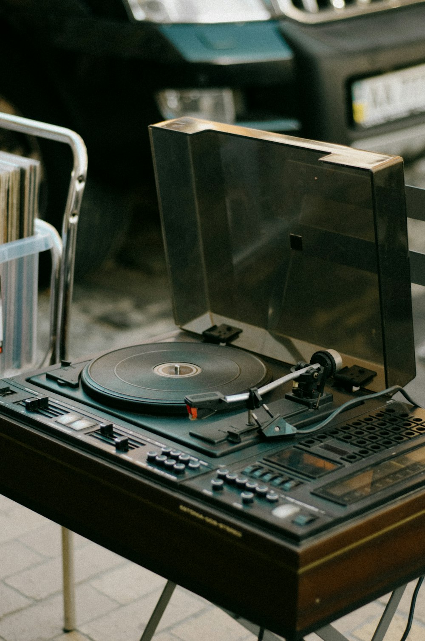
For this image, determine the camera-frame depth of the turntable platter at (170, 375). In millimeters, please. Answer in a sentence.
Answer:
The turntable platter at (170, 375) appears at a camera distance of 2295 millimeters.
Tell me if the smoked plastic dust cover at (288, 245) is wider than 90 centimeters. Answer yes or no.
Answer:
no
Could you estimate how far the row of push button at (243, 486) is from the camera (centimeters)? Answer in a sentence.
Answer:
In camera coordinates, the row of push button at (243, 486) has a depth of 196.1 centimeters.
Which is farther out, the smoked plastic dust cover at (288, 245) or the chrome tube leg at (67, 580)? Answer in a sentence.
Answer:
Between the chrome tube leg at (67, 580) and the smoked plastic dust cover at (288, 245), the one that lies farther from the camera is the chrome tube leg.
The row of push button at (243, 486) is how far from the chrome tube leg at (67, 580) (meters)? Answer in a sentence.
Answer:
A straight line from the chrome tube leg at (67, 580) to the row of push button at (243, 486) would be 0.872 meters long.
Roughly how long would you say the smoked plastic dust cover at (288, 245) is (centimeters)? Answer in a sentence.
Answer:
The true length of the smoked plastic dust cover at (288, 245), not its pixel size, is 56.5 centimeters.
